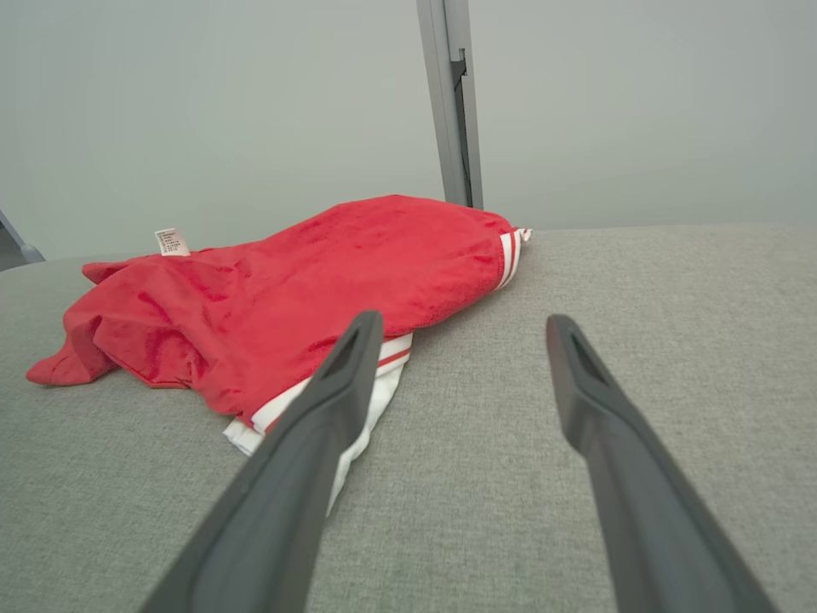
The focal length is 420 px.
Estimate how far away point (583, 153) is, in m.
0.630
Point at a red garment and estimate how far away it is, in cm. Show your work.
Pixel: (222, 320)
Endpoints: (28, 378), (515, 262)
Apparent size = sqrt((515 - 28)^2 + (378 - 262)^2) = 501 px
Actual size ≈ 35.2 cm
Distance = focal length * actual size / apparent size = 420 * 35.2 / 501 = 29.5 cm
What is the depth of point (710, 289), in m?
0.302
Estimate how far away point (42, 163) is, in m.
0.760
